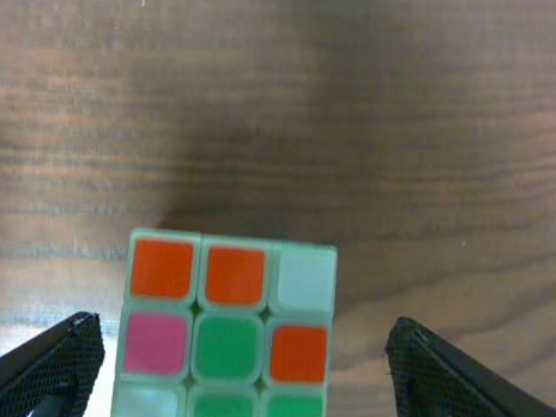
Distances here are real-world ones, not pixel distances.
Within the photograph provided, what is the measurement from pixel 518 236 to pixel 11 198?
217mm

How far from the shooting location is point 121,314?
0.095 metres

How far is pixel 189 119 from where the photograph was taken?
157 millimetres

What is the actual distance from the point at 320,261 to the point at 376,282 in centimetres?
7.3

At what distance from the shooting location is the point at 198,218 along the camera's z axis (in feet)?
0.509

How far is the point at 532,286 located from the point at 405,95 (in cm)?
10.4

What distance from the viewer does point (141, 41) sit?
0.506 feet

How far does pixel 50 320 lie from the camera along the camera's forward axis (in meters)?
0.141

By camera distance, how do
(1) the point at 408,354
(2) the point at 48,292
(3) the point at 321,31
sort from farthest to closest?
(3) the point at 321,31 > (2) the point at 48,292 > (1) the point at 408,354

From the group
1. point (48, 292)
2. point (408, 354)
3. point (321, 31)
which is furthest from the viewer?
point (321, 31)

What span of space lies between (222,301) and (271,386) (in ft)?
0.084

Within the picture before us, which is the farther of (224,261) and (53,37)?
(53,37)

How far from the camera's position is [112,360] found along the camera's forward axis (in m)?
0.145

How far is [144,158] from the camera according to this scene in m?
0.152

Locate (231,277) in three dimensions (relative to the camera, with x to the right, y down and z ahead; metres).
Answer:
(-0.012, 0.018, 0.101)

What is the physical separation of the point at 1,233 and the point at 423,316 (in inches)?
6.91

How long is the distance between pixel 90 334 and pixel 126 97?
10.0 centimetres

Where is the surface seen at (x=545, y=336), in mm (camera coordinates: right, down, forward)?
(120, 57, 186)

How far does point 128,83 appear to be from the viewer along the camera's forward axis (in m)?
0.152

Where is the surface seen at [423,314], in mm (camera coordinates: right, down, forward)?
(62, 46, 174)

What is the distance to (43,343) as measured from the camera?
71 mm

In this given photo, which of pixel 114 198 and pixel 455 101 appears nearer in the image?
pixel 114 198

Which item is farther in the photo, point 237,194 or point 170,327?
point 237,194
